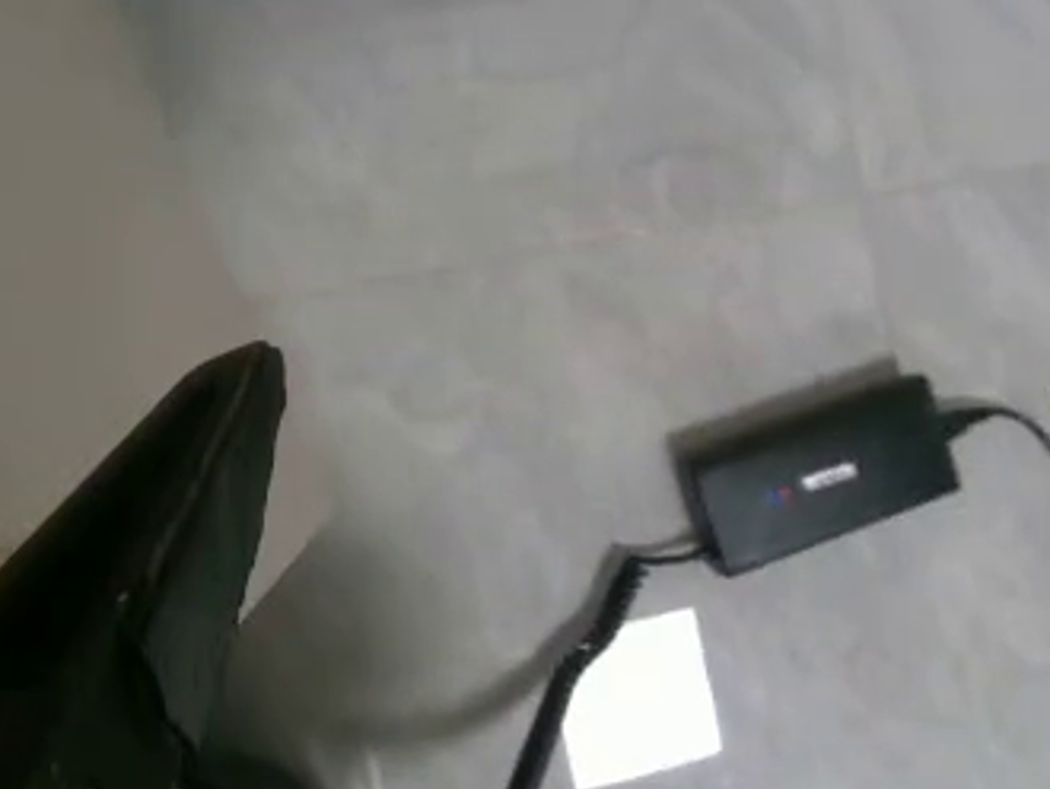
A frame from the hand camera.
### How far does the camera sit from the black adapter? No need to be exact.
Approx. 31 inches.

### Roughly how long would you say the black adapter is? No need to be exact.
Approx. 8 inches.

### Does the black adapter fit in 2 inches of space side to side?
Nope.

